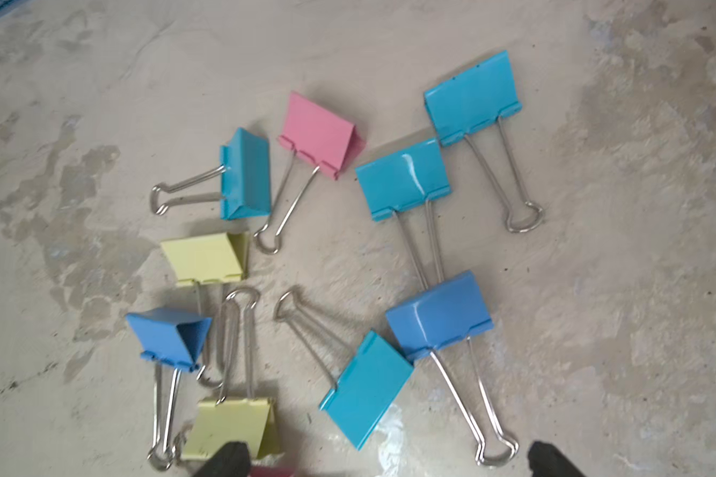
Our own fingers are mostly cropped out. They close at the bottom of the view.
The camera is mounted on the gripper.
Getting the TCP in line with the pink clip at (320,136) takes 46 mm to the left and 52 mm up.
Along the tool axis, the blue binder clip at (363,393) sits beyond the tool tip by 87 mm.
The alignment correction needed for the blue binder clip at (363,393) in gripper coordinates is 15 mm to the left and 63 mm down.
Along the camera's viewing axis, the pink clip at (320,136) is 233 mm out.
